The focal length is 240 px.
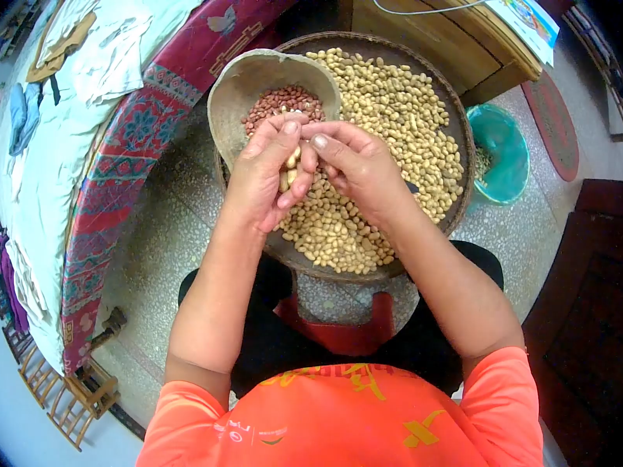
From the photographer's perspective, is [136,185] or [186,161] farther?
[186,161]

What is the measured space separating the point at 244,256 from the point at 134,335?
110.7 cm

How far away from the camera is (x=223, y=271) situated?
236mm

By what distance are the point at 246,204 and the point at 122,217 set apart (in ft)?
2.970

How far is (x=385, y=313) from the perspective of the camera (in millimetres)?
653

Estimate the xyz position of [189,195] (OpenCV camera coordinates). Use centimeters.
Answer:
(-43.0, -13.7, 75.7)

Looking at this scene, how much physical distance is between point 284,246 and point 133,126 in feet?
1.221

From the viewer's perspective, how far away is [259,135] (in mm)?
243

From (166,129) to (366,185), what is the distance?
0.439m

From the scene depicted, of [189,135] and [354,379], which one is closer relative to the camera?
[354,379]

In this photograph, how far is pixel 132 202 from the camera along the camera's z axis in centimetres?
76.5

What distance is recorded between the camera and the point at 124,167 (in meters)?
0.357

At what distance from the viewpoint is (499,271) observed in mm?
283

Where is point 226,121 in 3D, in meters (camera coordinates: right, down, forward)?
(-0.148, -0.199, 0.370)

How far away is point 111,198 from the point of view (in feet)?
1.230

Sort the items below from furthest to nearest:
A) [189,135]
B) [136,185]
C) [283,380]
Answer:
[189,135], [136,185], [283,380]

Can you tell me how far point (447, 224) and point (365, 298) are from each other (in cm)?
44.1

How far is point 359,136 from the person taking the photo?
9.13 inches

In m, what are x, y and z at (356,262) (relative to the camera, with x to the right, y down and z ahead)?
(0.082, 0.053, 0.430)

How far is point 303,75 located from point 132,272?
985 millimetres

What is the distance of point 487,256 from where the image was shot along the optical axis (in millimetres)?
306

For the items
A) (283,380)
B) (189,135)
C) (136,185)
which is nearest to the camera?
(283,380)
